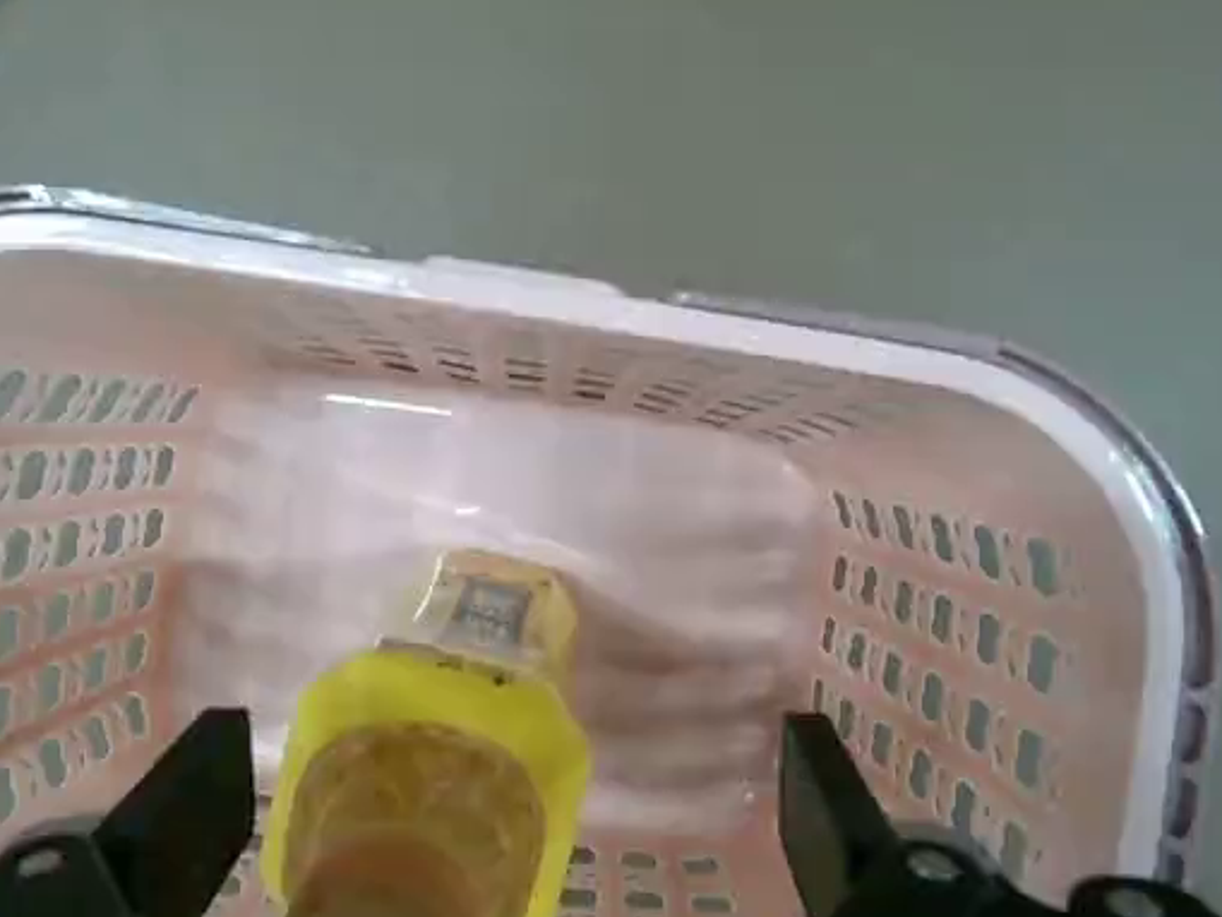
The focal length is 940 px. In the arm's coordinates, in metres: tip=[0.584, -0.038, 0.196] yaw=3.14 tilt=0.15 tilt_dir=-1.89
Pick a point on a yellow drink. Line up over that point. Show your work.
Yellow drink: pixel (428, 800)
Going straight down, the gripper lands at: (525, 672)
Gap right in the image ≈ -0.016 m
Gap up in the image ≈ -0.013 m
Image right, in the arm's axes = (cos(yaw), sin(yaw)) = (cos(3.14), sin(3.14)) = (-1.000, 0.002)
Image up, in the arm's axes = (-sin(yaw), cos(yaw)) = (-0.002, -1.000)
Move = gap right × image right + gap up × image up = -0.016 × (-1.000, 0.002) + (-0.013) × (-0.002, -1.000) = (0.016, 0.013) m
Goal = tip + move = (0.584, -0.038) + (0.016, 0.013) = (0.600, -0.025) m
Length of the move = √(0.016² + 0.013²) = 0.021 m
Lined up before the move (within 0.02 m)? 0.021 ≥ 0.02, so no
